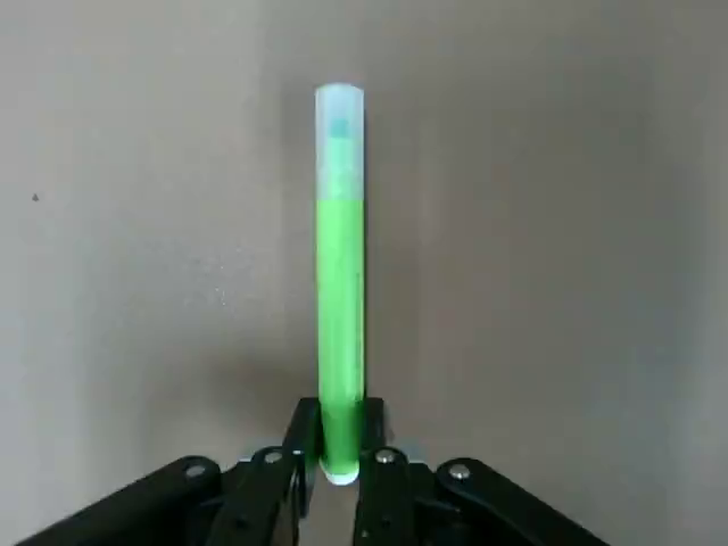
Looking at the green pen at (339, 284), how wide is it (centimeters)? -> 1.6 centimeters
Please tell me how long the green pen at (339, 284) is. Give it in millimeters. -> 127 millimeters
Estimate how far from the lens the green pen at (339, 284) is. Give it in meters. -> 0.138 meters
